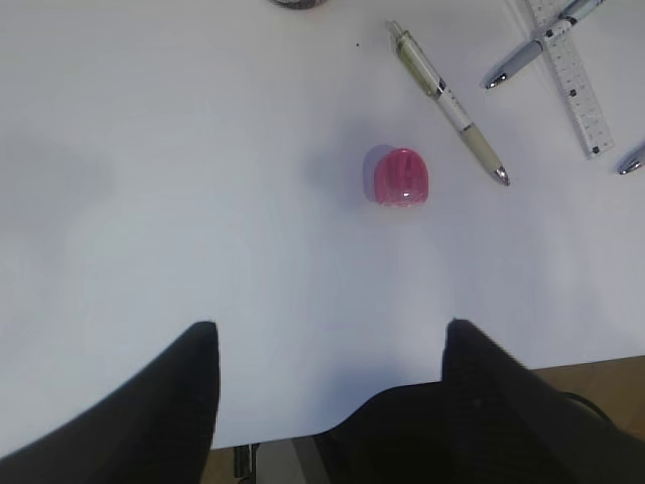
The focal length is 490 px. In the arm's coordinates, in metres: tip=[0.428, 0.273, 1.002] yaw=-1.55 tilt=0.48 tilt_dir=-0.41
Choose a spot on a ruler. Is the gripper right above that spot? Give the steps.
Ruler: pixel (574, 85)
Spot straight below the gripper: (258, 292)
Gap right in the image ~ 0.247 m
Gap up in the image ~ 0.162 m
Image right, in the arm's axes = (cos(yaw), sin(yaw)) = (cos(-1.55), sin(-1.55)) = (0.021, -1.000)
Image up, in the arm's axes = (-sin(yaw), cos(yaw)) = (1.000, 0.021)
Move = gap right * image right + gap up * image up = 0.247 * (0.021, -1.000) + 0.162 * (1.000, 0.021) = (0.167, -0.244) m
New position = tip + move = (0.428, 0.273) + (0.167, -0.244) = (0.595, 0.029) m
Distance to move = sqrt(0.167**2 + (-0.244)**2) = 0.296 m
Lined up (within 0.02 m)? 0.296 >= 0.02, so no
